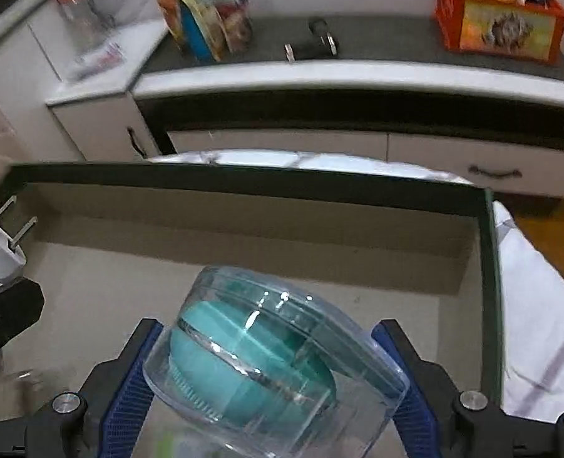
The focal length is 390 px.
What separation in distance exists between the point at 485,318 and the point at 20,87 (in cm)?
112.1

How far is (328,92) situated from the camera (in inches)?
31.77

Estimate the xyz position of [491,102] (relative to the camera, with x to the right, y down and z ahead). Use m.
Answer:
(0.468, -0.281, 0.738)

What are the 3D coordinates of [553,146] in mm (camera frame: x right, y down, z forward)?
(673, -202, 767)

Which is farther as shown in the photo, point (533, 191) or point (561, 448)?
point (533, 191)

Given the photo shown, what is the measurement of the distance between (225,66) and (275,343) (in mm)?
920

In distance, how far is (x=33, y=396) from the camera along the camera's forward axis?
16.8 cm

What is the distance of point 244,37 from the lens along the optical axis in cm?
90.6

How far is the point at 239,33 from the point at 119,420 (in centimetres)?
97.1

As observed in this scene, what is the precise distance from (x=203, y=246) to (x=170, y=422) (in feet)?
0.310

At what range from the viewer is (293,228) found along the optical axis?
0.619 ft

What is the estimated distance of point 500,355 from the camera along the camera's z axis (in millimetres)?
106

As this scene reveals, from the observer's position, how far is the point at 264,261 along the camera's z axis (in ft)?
0.648

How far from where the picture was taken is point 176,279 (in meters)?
0.201

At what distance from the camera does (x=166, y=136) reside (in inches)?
39.80

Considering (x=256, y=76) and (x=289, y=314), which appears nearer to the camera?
(x=289, y=314)

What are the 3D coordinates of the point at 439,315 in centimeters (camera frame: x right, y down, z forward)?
(7.4, 4.0, 16.8)

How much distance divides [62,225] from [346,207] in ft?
0.622

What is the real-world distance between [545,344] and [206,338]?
0.164 meters

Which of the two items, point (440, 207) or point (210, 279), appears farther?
point (440, 207)

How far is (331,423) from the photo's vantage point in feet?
0.251

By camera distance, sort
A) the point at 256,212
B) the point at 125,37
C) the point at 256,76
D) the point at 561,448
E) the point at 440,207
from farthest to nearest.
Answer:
the point at 125,37 → the point at 256,76 → the point at 256,212 → the point at 440,207 → the point at 561,448

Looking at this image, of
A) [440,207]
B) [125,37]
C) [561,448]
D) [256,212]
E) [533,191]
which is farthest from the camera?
[125,37]
